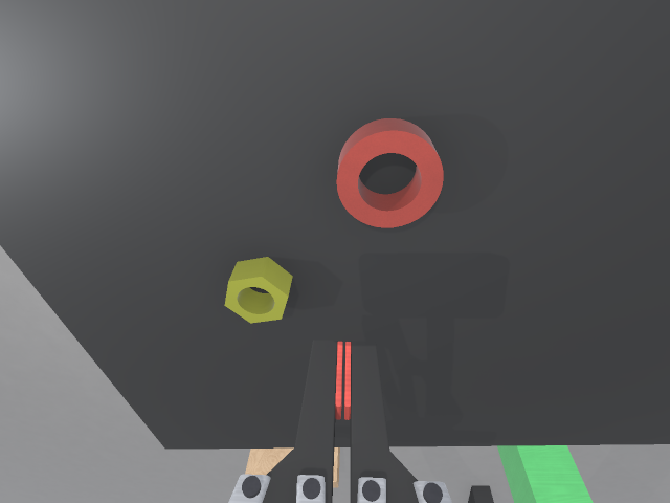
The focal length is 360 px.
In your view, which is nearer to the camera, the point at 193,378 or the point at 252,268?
the point at 252,268

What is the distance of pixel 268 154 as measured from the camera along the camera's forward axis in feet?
0.65

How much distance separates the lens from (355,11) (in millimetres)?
158

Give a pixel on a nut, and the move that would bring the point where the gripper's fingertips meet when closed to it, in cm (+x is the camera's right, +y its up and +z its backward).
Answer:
(258, 301), offset (-5.7, 0.0, -12.2)

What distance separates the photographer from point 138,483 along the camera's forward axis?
85.39 inches

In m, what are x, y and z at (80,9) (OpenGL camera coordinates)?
(-0.114, 0.108, -0.162)

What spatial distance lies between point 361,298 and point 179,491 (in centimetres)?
260.9

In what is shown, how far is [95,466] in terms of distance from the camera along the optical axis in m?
2.06

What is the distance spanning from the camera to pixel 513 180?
200 millimetres

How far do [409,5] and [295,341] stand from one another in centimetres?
23.0

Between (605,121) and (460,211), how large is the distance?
80mm

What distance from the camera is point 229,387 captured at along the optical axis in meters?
0.33

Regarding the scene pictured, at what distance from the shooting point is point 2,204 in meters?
0.23

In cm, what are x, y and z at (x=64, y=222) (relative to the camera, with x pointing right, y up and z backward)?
(-17.2, 1.8, -23.2)

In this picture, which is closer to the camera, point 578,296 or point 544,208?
point 544,208

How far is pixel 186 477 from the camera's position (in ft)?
6.83

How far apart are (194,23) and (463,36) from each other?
12.0 centimetres

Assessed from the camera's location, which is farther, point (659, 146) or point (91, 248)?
point (91, 248)
